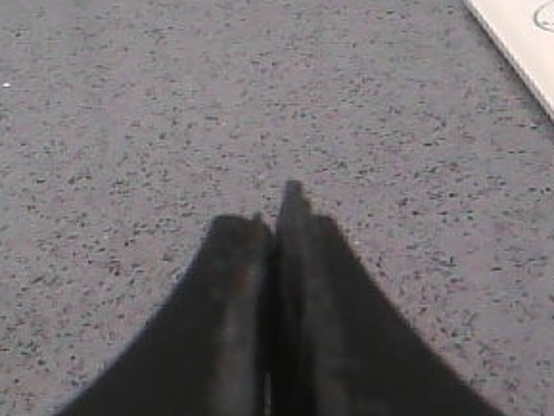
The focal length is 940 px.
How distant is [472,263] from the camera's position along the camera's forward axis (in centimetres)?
33.6

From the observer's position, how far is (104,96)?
1.489 feet

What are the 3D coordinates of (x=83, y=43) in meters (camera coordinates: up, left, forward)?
(0.089, 0.105, 0.502)

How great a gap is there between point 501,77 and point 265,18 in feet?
0.46

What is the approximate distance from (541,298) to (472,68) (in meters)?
0.15

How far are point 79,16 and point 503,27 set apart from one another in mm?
237

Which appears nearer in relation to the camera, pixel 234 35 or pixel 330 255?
pixel 330 255

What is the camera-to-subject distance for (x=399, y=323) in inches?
3.73

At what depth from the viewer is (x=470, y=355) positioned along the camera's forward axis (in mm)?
304

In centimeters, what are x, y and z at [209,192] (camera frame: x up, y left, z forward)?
(0.6, 2.7, 38.4)

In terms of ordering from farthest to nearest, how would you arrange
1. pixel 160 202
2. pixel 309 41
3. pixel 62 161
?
pixel 309 41
pixel 62 161
pixel 160 202

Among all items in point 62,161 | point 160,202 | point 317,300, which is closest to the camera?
point 317,300

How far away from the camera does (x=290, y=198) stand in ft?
0.43

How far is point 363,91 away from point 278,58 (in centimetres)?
5.5

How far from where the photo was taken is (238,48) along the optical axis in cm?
47.6

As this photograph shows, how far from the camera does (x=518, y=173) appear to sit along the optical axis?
0.37 meters

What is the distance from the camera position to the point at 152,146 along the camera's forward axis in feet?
1.36

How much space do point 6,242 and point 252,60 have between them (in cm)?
15.5

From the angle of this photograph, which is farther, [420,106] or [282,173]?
[420,106]

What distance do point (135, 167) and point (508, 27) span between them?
7.73 inches

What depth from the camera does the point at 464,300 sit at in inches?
12.70

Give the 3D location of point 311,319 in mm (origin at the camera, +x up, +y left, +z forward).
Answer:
(-11, -3, 94)

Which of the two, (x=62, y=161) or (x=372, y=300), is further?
(x=62, y=161)
